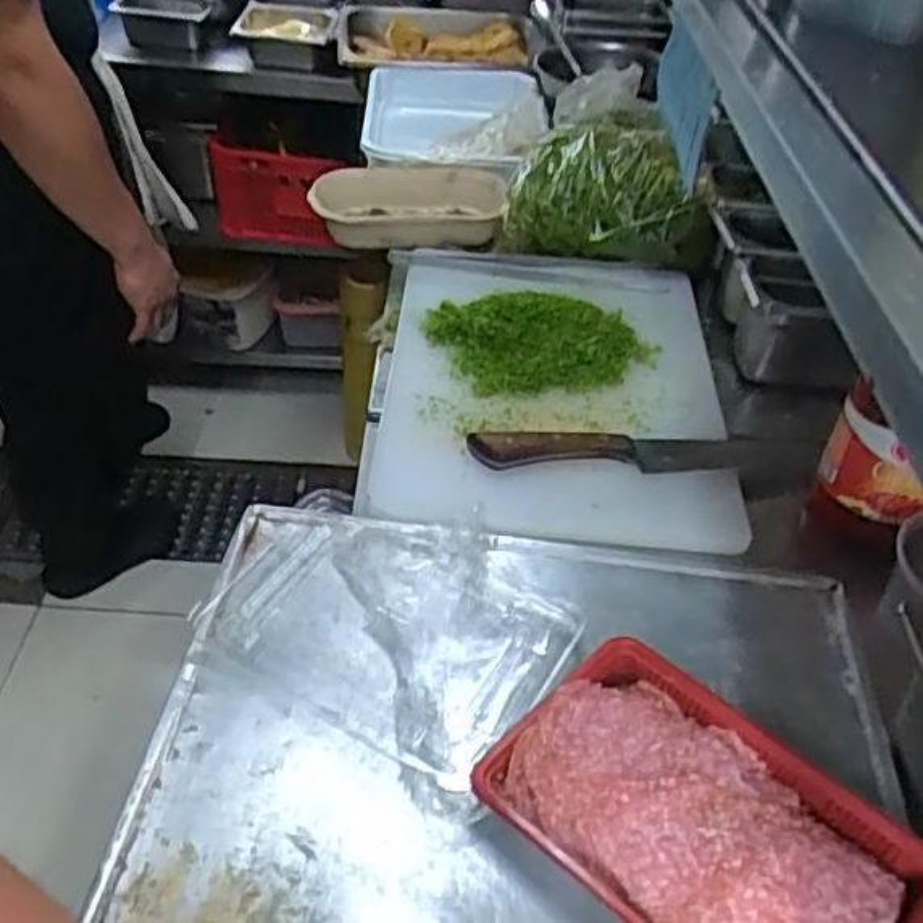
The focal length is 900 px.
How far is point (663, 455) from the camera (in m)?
0.74
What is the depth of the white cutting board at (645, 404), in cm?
82.8
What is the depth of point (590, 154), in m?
0.97
